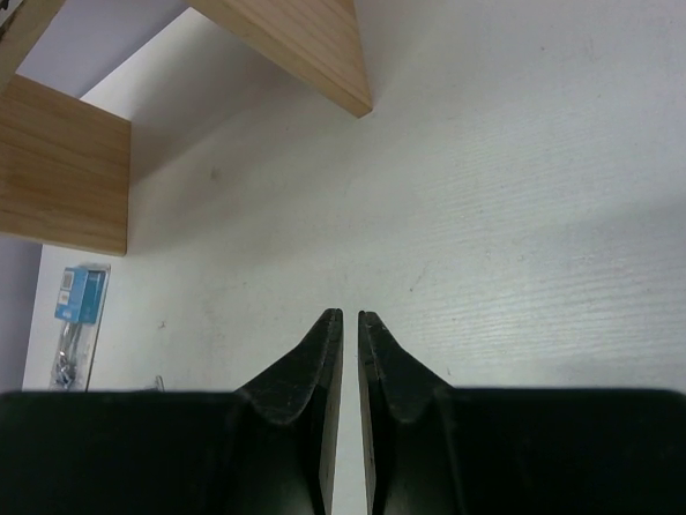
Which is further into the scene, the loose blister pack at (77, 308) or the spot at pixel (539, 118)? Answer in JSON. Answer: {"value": "loose blister pack at (77, 308)"}
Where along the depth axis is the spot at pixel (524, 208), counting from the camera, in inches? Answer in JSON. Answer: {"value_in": 10.5}
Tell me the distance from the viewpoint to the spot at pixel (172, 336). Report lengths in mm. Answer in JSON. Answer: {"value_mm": 477}
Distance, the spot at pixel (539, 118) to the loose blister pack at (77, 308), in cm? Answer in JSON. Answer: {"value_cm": 57.8}
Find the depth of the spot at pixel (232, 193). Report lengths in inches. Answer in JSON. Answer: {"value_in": 17.9}
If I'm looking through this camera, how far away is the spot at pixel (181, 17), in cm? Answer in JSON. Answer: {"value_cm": 59.8}
